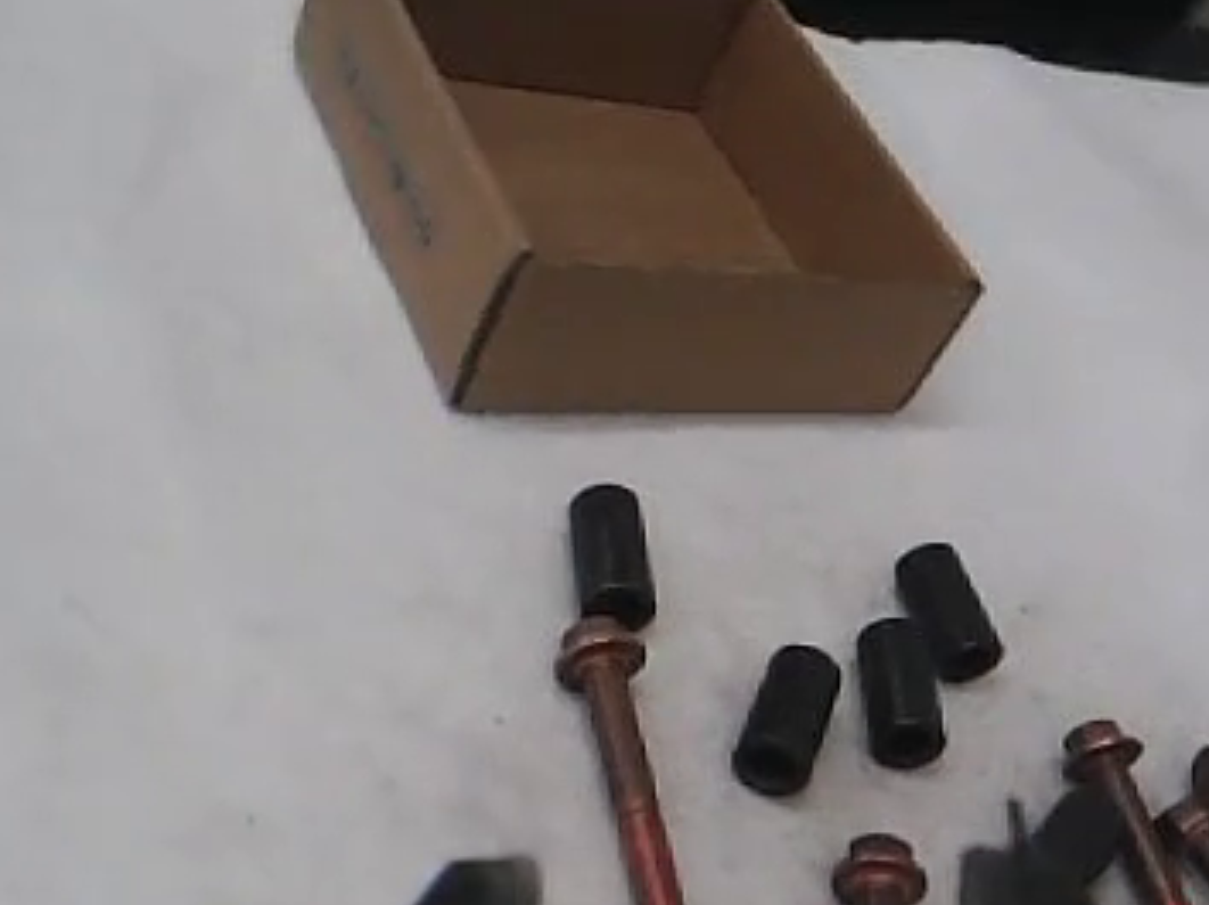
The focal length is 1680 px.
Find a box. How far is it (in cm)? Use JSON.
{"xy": [633, 192], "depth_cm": 51.6}
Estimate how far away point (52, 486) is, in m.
0.351
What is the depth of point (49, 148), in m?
0.426
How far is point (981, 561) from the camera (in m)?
0.456
